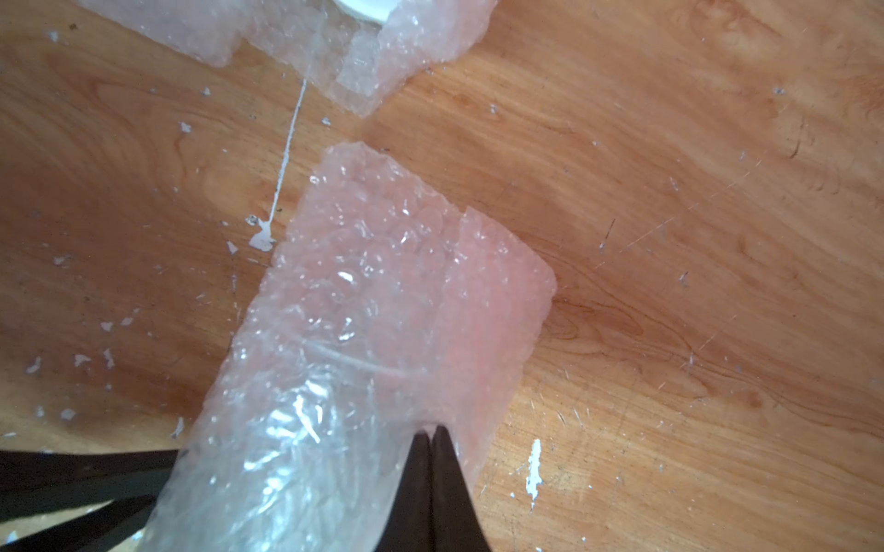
For alignment with the bubble wrap seen at (357, 58), what lateral step should the arm take?
left by 3.7 cm
How much more forward travel do the fingers need to be level with the bubble wrap seen at (357, 58)?
10.8 cm
